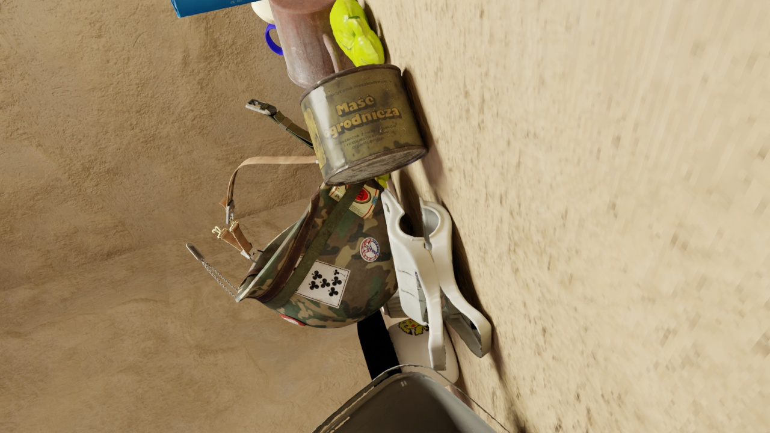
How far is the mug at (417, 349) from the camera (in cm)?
70.7
